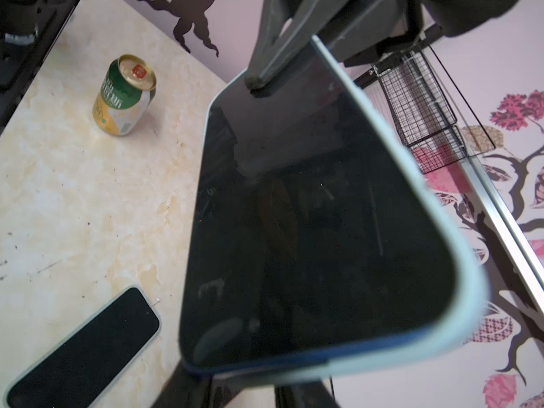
Seen from the camera, the spot at (98, 225) lies further off than the spot at (279, 149) by about 9 inches.
Relative to the camera, the spot at (31, 188) sits at a depth of 10 inches.
Of the two, the spot at (60, 177) and the spot at (174, 217), the one nearest the camera is the spot at (60, 177).
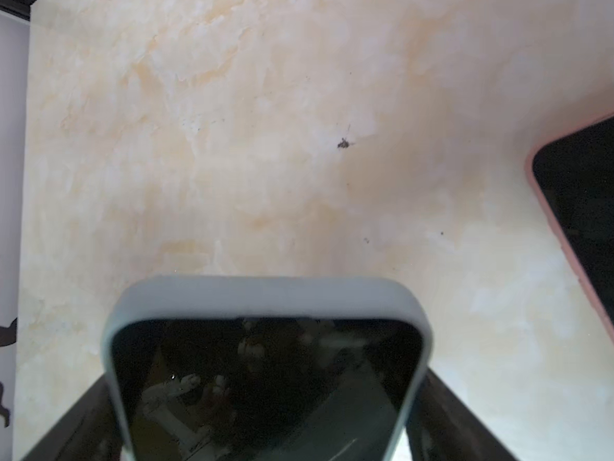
Seen from the camera, the spot at (603, 426) lies further off than the spot at (249, 375) by about 4 inches.
Relative to the camera, the spot at (80, 35) sits at a depth of 16 inches.
Of the two, the spot at (275, 138) and the spot at (593, 380), the one nearest the camera is the spot at (593, 380).
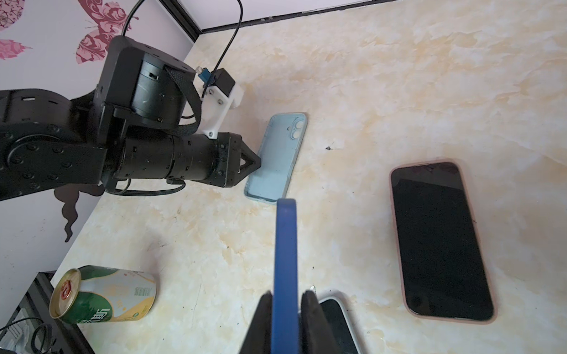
Relative to the camera, the spot at (83, 182) sits at a depth of 8 inches.
Of the two, the spot at (213, 42) and the spot at (293, 237), the one nearest the camera is the spot at (293, 237).
